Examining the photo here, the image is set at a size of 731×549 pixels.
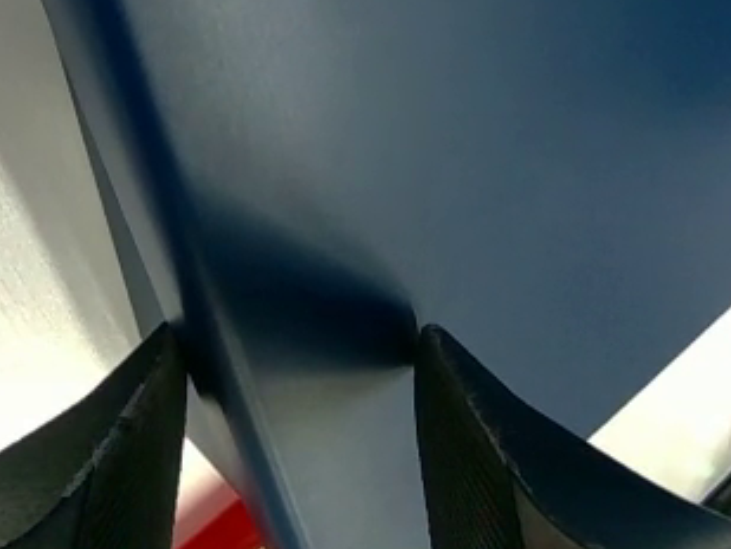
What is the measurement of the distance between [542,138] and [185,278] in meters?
0.062

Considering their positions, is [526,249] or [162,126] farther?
[526,249]

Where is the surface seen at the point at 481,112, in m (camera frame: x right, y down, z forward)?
(0.017, -0.024, 0.137)

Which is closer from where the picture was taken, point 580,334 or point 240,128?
point 240,128

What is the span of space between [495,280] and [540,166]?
0.80 inches

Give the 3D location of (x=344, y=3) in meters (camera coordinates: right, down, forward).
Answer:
(-0.003, -0.033, 0.113)

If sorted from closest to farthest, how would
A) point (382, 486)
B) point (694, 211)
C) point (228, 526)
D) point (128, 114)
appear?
point (128, 114), point (382, 486), point (694, 211), point (228, 526)

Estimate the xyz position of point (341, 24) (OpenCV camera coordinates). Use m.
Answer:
(-0.003, -0.031, 0.115)

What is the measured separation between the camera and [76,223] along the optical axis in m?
0.180

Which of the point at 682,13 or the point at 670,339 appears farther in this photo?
the point at 670,339

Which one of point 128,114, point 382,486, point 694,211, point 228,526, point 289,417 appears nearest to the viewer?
point 128,114

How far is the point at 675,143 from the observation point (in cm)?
17.3

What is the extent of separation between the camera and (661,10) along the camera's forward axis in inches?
6.02

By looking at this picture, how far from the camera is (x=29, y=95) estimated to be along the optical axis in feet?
0.526

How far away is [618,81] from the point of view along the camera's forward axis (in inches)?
6.05

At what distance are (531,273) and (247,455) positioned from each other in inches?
2.26

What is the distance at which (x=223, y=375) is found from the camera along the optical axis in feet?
0.431

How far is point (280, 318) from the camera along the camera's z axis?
0.131 metres

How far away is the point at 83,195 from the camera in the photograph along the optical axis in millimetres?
178

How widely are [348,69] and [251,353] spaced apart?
4.2cm

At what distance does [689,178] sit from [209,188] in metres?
0.106

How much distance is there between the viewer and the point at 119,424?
98 mm

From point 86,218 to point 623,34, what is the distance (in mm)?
105
